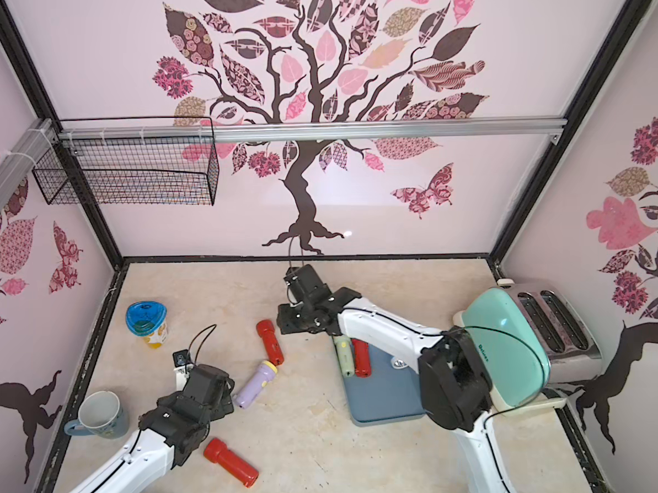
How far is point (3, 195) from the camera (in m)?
0.745
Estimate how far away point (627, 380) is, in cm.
80.9
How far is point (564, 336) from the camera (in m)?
0.832
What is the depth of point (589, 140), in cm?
91.5
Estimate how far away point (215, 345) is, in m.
1.048
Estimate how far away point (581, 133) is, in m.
0.932
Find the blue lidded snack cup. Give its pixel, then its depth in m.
(145, 319), 0.961 m
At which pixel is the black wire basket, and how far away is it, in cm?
(70, 172), 97.6 cm
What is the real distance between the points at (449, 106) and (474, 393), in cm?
69.2
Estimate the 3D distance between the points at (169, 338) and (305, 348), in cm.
35.9
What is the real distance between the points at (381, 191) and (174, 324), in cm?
67.9
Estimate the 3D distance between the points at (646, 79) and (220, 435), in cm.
117.8
